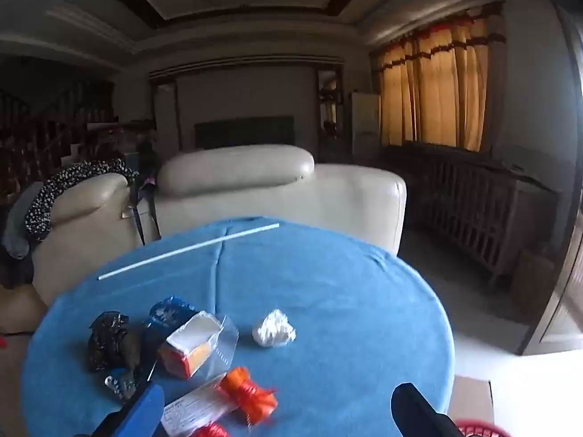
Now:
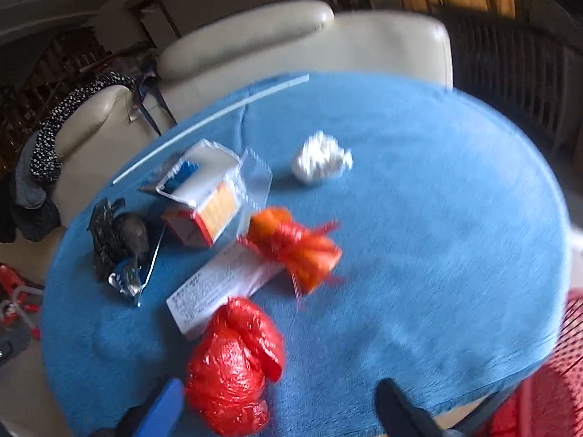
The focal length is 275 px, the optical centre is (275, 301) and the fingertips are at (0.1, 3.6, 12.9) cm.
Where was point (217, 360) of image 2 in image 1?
out of view
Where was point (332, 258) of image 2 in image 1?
[271, 407]
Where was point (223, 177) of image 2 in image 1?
[209, 338]
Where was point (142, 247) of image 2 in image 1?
[135, 361]
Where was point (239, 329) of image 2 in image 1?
out of view
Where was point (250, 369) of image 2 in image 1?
out of view
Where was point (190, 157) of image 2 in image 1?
[190, 321]
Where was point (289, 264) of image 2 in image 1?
[245, 408]
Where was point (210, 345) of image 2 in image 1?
out of view
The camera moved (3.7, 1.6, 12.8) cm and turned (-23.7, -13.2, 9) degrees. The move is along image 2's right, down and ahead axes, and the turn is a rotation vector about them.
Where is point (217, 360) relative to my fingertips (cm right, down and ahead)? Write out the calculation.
Same point in image 1: out of view, so can't triangulate
Estimated depth ≈ 14.5 cm
Right of the camera ≈ -3.2 cm
Down from the camera ≈ 3.2 cm
Offset = (right, down, depth) - fingertips = (-3.2, 3.2, 14.5) - (0.1, 3.6, 12.9) = (-3.3, -0.4, 1.6) cm
Between the fingers? no
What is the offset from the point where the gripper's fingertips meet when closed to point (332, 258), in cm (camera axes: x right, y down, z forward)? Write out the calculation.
Same point in image 1: (271, 407)
Lens distortion: too large to triangulate
Estimated depth ≈ 18.5 cm
Right of the camera = (x - centre x) * depth / focal length = (332 - 275) * 18.5 / 275 = 3.8 cm
Down from the camera = (y - centre y) * depth / focal length = (258 - 301) * 18.5 / 275 = -2.9 cm
Offset = (right, down, depth) - fingertips = (3.8, -2.9, 18.5) - (0.1, 3.6, 12.9) = (3.7, -6.5, 5.6) cm
Between the fingers? no
